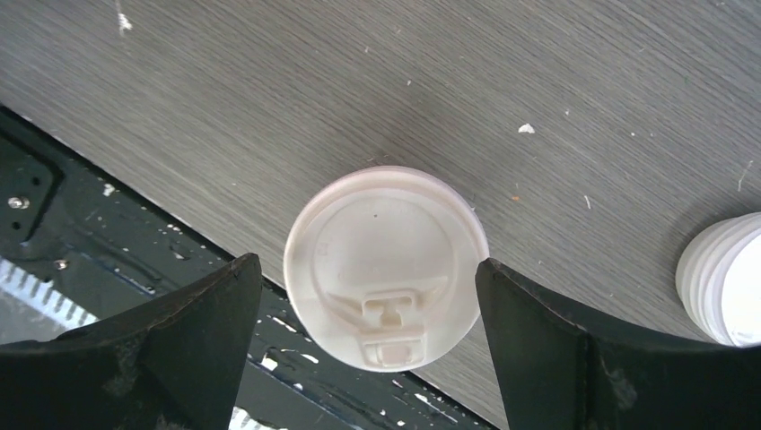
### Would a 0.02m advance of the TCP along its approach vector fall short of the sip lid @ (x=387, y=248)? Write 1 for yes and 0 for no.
0

